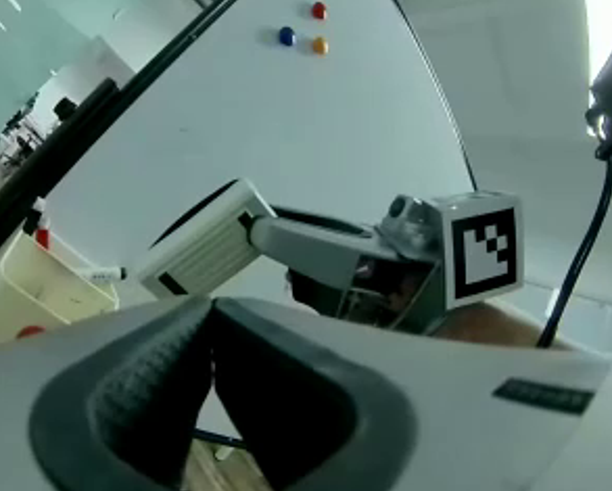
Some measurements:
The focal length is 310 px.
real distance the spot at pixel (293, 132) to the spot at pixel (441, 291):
31 cm.
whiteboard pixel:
(255, 120)
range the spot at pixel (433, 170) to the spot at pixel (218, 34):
62 cm.
